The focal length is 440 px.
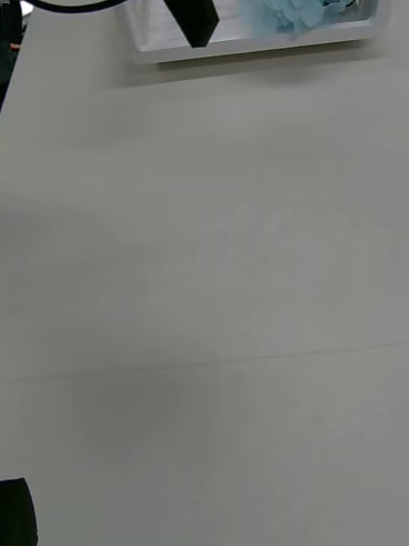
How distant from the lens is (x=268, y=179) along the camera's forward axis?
0.504 meters

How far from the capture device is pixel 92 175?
0.543 meters

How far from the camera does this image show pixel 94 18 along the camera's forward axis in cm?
75.0

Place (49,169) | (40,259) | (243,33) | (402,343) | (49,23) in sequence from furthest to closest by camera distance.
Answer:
(49,23) > (243,33) > (49,169) > (40,259) > (402,343)

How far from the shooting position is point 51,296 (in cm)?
45.6

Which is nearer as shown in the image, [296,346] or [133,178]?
[296,346]

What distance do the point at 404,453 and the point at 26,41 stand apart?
2.652 feet

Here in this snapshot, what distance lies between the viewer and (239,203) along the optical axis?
1.606 ft

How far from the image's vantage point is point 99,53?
69.0 centimetres

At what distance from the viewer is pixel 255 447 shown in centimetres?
35.2

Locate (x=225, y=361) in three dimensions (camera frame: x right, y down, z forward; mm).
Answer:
(19, 80, 394)

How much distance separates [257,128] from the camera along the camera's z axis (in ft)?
1.811

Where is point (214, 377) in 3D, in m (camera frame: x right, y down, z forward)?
(0.009, 0.093, 0.387)

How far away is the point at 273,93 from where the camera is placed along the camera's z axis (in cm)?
58.4

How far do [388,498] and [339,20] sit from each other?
2.057ft

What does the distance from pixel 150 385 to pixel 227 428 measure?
0.079m

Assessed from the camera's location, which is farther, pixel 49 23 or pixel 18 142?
pixel 49 23

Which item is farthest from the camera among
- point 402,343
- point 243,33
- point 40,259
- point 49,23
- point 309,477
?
point 49,23

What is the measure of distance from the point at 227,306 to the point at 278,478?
158 mm

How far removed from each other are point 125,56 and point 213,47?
0.512 feet

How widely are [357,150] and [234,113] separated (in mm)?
167

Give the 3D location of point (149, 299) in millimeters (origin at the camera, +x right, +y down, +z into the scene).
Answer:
(-55, 26, 439)

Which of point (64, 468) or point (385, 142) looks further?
point (385, 142)
